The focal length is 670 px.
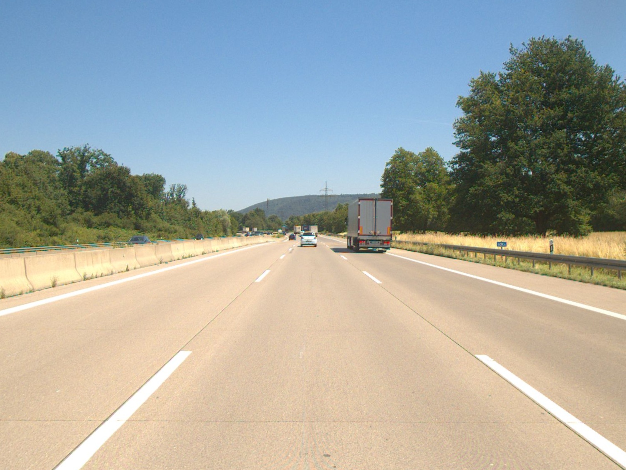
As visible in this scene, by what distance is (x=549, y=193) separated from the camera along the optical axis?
60.7 m

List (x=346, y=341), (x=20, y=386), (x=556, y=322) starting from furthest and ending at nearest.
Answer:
1. (x=556, y=322)
2. (x=346, y=341)
3. (x=20, y=386)

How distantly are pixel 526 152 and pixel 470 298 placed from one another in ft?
161

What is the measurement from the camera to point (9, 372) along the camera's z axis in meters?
7.35

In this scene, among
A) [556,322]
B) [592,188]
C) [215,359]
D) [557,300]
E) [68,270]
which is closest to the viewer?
[215,359]

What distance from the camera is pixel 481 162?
6321cm

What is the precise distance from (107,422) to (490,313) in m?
8.81

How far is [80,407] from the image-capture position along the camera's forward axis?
19.1ft

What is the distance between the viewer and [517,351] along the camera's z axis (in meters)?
8.68

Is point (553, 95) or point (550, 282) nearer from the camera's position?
point (550, 282)

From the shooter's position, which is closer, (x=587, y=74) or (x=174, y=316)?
(x=174, y=316)

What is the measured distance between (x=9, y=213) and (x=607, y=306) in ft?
247

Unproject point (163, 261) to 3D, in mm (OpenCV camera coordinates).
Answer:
(-6815, 1158, 30998)

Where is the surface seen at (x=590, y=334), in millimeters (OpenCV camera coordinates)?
(4250, 1441, 10243)

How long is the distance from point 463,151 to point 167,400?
62.6 meters

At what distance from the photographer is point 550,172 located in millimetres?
58862

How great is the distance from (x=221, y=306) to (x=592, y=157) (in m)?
56.5

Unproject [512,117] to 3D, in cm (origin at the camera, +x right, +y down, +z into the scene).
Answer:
(1857, -1042, 6226)

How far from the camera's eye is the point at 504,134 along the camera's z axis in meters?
64.3

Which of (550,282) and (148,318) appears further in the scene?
(550,282)

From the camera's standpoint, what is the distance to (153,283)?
63.6 ft

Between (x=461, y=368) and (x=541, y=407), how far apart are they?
1802 millimetres

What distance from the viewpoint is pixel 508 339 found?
9782 mm
